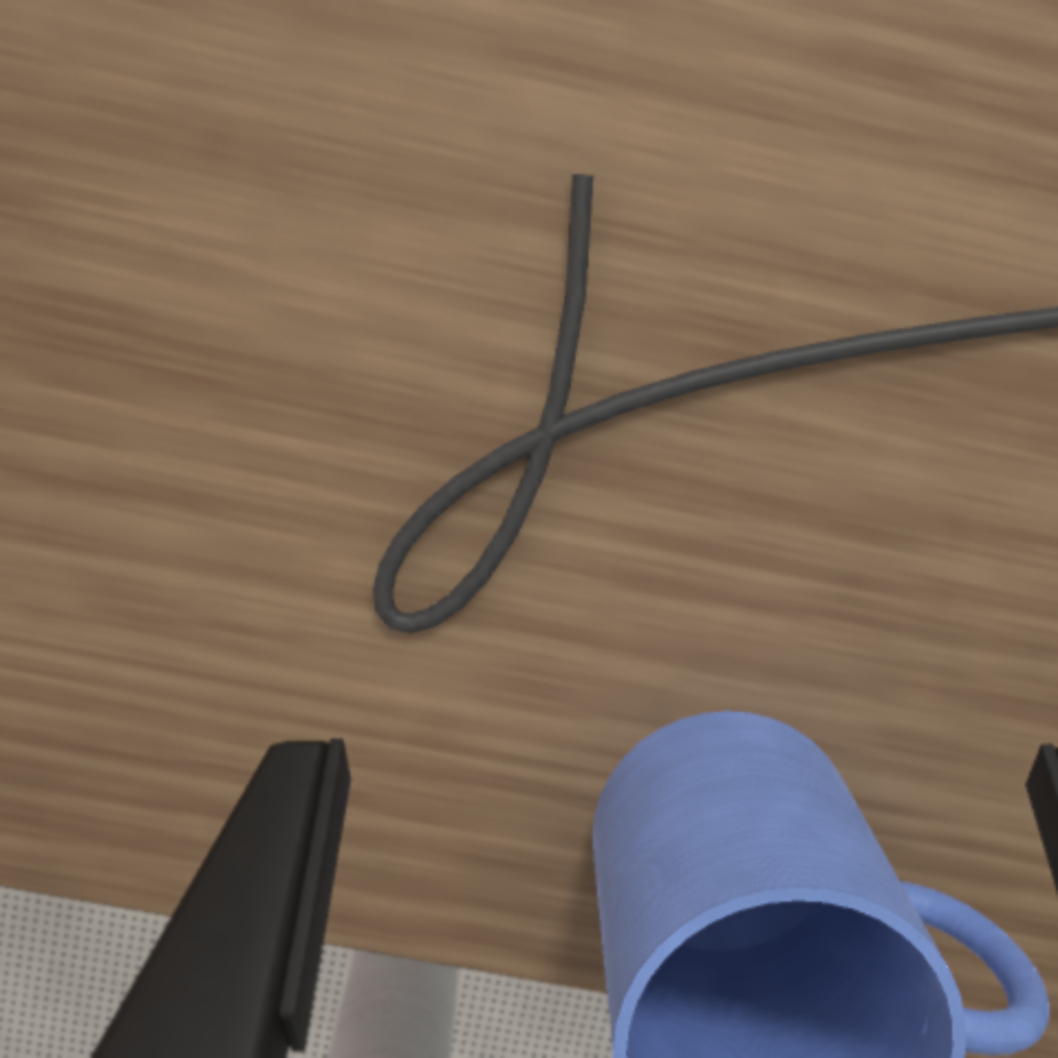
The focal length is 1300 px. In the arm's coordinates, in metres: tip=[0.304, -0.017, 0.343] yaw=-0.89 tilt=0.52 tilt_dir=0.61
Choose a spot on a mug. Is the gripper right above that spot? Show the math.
Mug: pixel (776, 966)
Spot straight below the gripper: (587, 411)
Offset right in the image ~ 0.057 m
Offset up in the image ~ -0.165 m
Image right, in the arm's axes = (cos(yaw), sin(yaw)) = (cos(-0.89), sin(-0.89)) = (0.629, -0.777)
Image up, in the arm's axes = (-sin(yaw), cos(yaw)) = (0.777, 0.629)
Move = offset right * image right + offset up * image up = 0.057 * (0.629, -0.777) + (-0.165) * (0.777, 0.629) = (-0.092, -0.148) m
Goal = tip + move = (0.304, -0.017) + (-0.092, -0.148) = (0.212, -0.165) m
Distance to move = sqrt((-0.092)**2 + (-0.148)**2) = 0.174 m
Lined up (within 0.02 m)? 0.174 >= 0.02, so no
